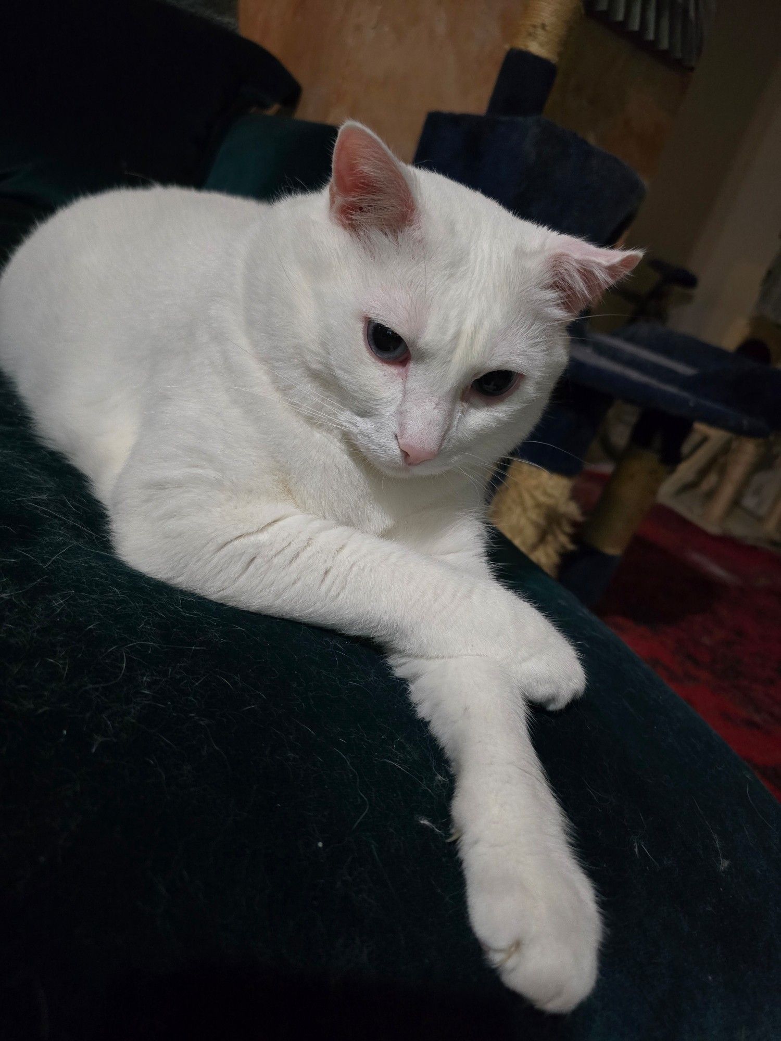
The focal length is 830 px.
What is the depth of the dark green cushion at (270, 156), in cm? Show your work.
Edges: (215, 156), (332, 156)
Real size ≈ 8.8 cm
Apparent size = 332 - 215 = 117 px
Distance from the camera = focal length × real size / apparent size = 830 × 8.8 / 117 = 62.4 cm
